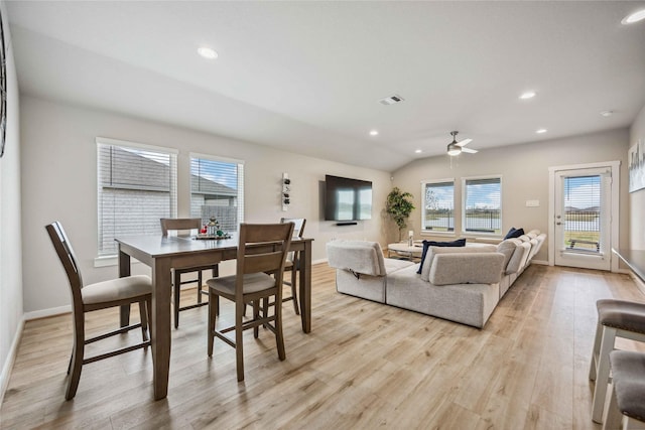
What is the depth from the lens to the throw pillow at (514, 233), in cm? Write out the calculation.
Edge pixels: (504, 237), (524, 234)
Real size across the line of sight ≈ 35.0 cm
Size in the image = √((524 − 504)² + (237 − 234)²) = 20 px
Focal length ≈ 270 px
Distance = focal length × real size ÷ size in the image = 270 × 35.0 ÷ 20 = 472.5 cm
